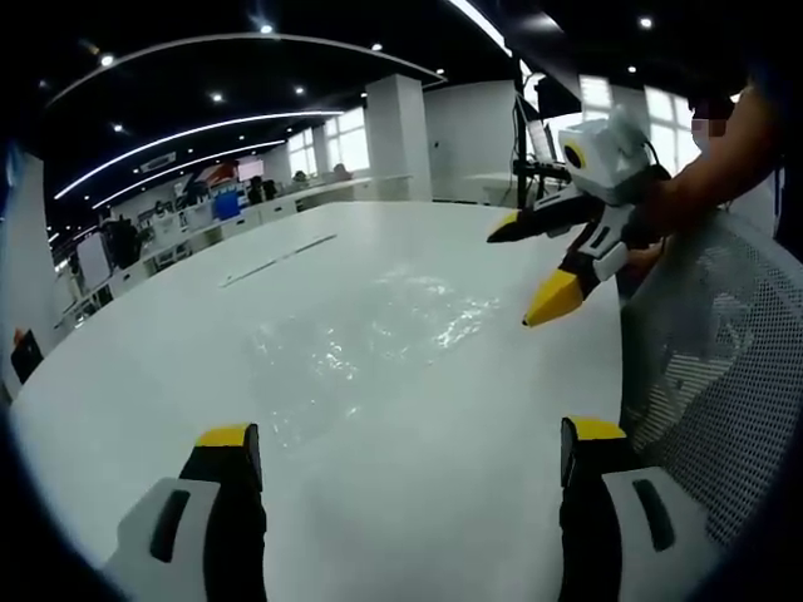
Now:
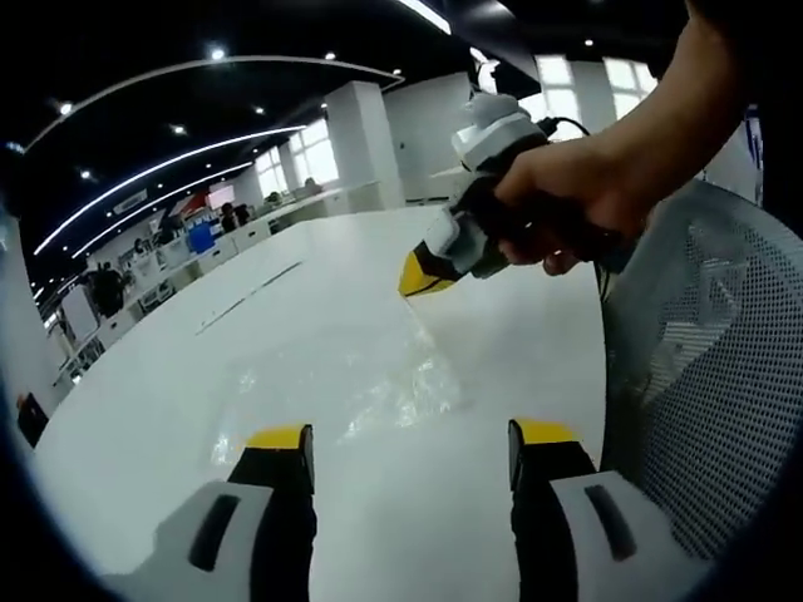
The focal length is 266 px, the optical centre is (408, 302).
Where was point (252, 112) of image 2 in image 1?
[292, 91]
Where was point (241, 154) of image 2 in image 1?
[275, 131]
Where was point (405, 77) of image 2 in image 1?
[448, 78]
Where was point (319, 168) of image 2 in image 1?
[351, 156]
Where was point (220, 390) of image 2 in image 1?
[237, 350]
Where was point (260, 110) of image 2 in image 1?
[300, 91]
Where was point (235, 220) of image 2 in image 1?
[262, 193]
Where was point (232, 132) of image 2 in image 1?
[269, 108]
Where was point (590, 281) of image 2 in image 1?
[613, 295]
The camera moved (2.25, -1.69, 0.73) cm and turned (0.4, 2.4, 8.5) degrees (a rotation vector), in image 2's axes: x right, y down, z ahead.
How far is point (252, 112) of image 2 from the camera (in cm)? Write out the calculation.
Same point in image 1: (292, 91)
Lens distortion: too large to triangulate
Depth ~ 295.3 cm
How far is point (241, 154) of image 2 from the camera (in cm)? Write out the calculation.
Same point in image 1: (275, 131)
Lens distortion: too large to triangulate
Depth ~ 447.9 cm
